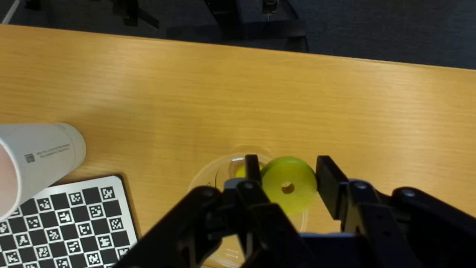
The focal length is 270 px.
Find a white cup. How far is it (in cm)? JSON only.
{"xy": [42, 147], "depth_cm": 25.2}
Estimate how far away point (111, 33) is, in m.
1.293
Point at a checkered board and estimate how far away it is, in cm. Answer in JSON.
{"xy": [68, 230], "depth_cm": 33.3}
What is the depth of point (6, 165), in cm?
24.4
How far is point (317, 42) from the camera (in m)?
1.209
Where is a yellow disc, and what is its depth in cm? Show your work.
Position in the image: (290, 183)
Edge pixels: (269, 162), (309, 202)
Size in pixels = √((309 − 269)² + (202 − 162)²) = 57 px
True size ≈ 3.5 cm
Depth = focal length × true size / size in pixels = 270 × 3.5 / 57 = 16.6 cm
